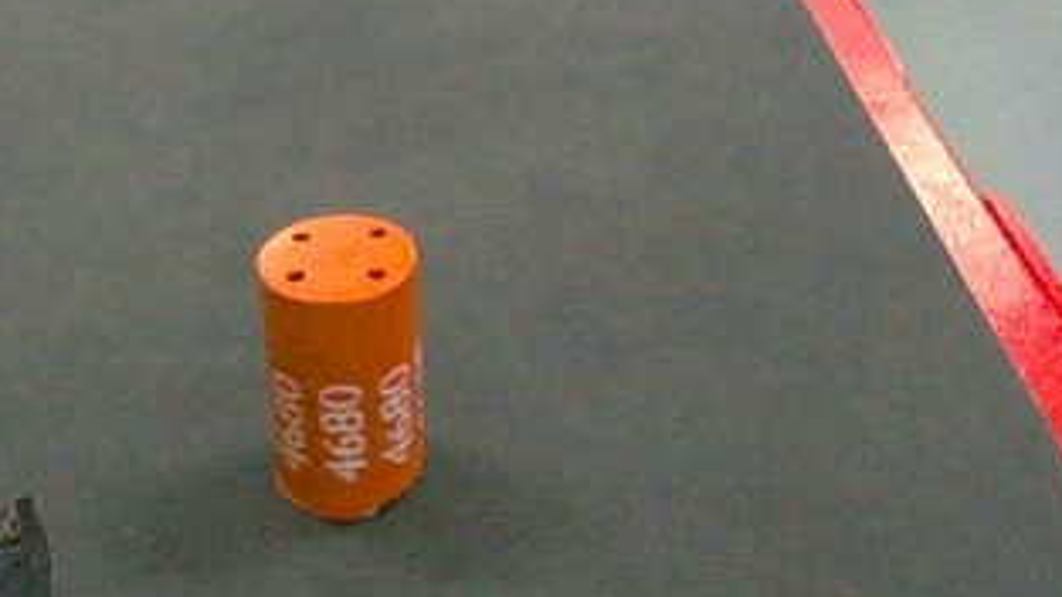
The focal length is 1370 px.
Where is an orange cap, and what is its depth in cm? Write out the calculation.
Position in the image: (344, 368)
Endpoints: (334, 214), (352, 519)
Span in the image = sqrt((352 - 334)^2 + (519 - 214)^2) = 306 px
Actual span ≈ 9.0 cm
Depth = focal length * actual span / span in the image = 1370 * 9.0 / 306 = 40.3 cm
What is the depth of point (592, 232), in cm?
55.7
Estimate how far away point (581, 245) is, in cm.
54.6
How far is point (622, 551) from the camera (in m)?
0.395
